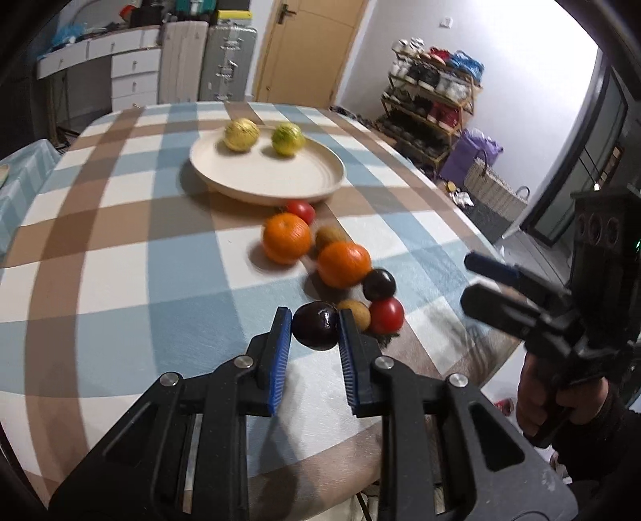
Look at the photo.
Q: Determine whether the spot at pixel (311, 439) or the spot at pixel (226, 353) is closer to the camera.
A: The spot at pixel (311, 439)
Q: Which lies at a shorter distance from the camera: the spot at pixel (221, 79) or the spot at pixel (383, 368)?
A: The spot at pixel (383, 368)
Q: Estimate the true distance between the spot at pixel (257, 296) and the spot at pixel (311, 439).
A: 12.7 cm
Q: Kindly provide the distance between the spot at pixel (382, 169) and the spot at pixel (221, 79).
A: 176.1 cm
